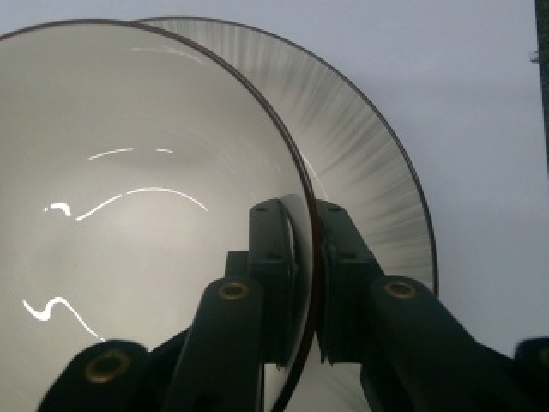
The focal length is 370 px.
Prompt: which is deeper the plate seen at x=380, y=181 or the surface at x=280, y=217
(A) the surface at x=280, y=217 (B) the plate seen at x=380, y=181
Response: B

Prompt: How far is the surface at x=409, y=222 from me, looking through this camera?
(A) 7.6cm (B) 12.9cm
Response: B

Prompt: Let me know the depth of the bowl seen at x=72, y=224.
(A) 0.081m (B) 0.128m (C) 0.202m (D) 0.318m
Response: B

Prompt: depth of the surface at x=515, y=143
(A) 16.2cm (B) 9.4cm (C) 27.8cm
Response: A

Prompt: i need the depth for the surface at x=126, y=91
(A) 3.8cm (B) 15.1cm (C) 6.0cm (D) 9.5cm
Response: D

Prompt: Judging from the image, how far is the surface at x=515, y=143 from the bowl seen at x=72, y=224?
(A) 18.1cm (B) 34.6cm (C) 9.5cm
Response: A

